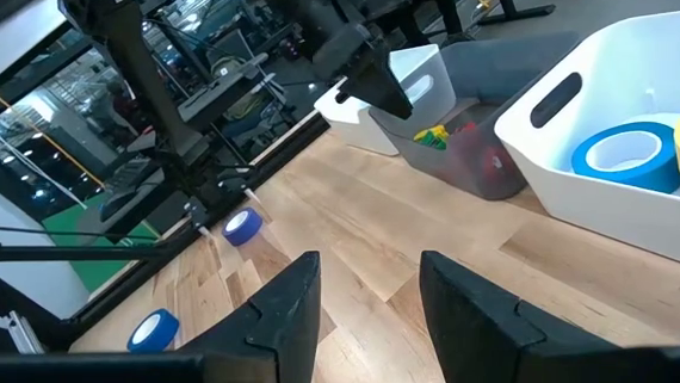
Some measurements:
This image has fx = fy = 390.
Estimate the real-world distance between the spot at pixel 18,103 and the spot at pixel 368,142. Report lengths in centimetres. Round it. Spell it out.
=> Three hundred seventy-four centimetres
From the camera's point of view, which is nearer: the spot at pixel 368,142 or the spot at pixel 18,103?
=> The spot at pixel 368,142
The spot at pixel 656,239: less than 30 centimetres from camera? (Y/N)
=> Y
